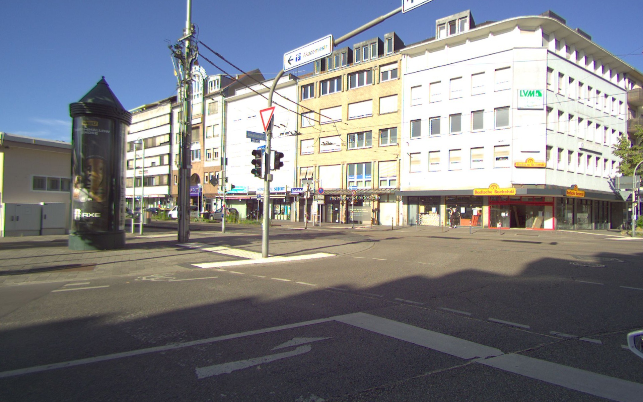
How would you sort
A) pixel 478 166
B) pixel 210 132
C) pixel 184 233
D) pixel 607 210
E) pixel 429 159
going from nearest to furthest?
pixel 184 233 → pixel 478 166 → pixel 429 159 → pixel 607 210 → pixel 210 132

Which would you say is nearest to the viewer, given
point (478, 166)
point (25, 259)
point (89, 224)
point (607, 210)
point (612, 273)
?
point (612, 273)

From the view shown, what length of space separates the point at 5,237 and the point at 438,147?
2885cm

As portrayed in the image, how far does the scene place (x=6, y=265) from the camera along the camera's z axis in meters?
7.27

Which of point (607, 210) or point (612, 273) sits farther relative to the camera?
point (607, 210)

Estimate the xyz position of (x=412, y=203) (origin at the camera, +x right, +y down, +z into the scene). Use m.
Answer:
(8.35, 0.02, 31.22)

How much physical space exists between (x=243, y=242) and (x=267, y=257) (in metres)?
3.34

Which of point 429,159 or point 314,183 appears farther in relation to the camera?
point 314,183

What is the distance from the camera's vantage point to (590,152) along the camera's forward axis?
31281 mm

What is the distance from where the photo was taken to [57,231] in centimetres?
1422

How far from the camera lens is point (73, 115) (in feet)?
33.5

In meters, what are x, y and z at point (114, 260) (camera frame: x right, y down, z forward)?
(-5.28, 1.38, 8.30)

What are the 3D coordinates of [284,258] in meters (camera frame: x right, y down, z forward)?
(-1.14, 1.50, 9.41)

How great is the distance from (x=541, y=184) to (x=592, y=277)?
2298 centimetres

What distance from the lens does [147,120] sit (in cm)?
5906

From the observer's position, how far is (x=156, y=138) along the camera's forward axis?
2256 inches

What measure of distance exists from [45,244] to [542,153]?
102 ft

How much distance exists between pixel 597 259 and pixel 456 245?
412cm

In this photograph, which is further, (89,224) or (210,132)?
(210,132)

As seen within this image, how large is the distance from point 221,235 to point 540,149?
83.8 feet

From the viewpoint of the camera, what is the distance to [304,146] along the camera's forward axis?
129ft

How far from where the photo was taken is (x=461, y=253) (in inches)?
400

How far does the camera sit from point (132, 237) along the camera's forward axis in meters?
12.7
